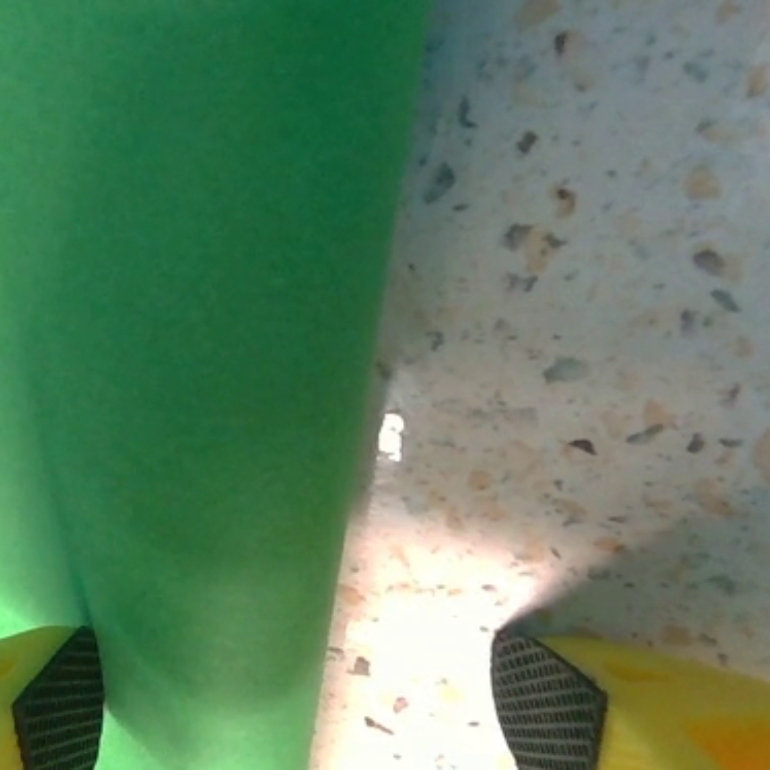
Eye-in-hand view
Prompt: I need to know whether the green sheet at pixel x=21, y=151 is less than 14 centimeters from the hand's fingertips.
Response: yes

